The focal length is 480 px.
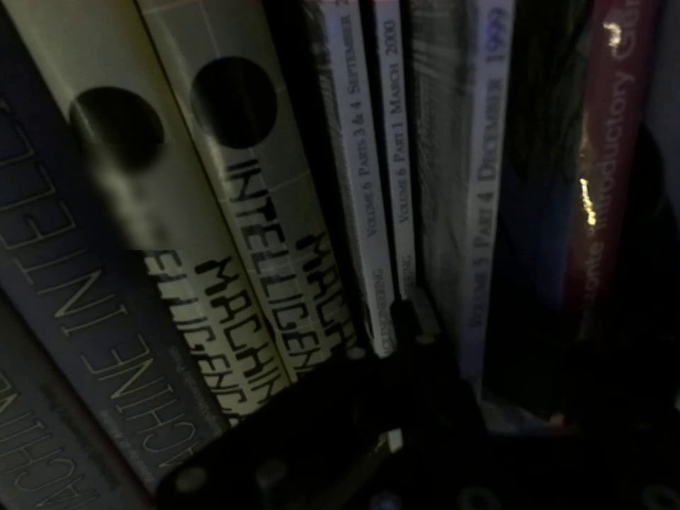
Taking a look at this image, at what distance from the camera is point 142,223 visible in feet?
0.46

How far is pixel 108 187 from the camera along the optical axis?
0.14 metres

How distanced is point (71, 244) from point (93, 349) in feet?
0.12

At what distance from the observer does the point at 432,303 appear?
0.467 ft

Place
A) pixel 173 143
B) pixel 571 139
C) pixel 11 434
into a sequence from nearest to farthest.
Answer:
1. pixel 571 139
2. pixel 173 143
3. pixel 11 434

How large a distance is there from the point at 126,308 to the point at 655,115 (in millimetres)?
152

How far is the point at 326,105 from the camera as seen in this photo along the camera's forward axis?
13.2 centimetres

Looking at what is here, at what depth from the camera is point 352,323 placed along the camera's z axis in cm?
17.9

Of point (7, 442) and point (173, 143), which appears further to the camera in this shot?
point (7, 442)

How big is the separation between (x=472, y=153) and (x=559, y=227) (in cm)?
3.8

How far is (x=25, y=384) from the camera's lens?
153mm

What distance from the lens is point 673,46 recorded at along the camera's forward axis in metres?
0.10

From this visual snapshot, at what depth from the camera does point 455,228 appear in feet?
0.37

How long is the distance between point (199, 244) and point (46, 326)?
0.168ft

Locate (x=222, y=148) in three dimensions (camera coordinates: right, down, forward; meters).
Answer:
(-0.033, -0.030, 0.137)

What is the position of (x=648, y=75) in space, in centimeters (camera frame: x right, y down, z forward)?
(6.9, -4.0, 10.7)

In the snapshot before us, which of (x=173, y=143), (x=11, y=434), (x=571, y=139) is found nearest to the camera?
(x=571, y=139)

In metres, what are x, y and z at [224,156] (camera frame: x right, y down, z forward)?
(-0.033, -0.028, 0.138)

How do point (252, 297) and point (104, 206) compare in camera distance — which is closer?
point (104, 206)

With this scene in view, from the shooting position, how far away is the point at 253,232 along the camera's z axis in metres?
0.15

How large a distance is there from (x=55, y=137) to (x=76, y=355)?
0.07m

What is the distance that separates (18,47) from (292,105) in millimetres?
67
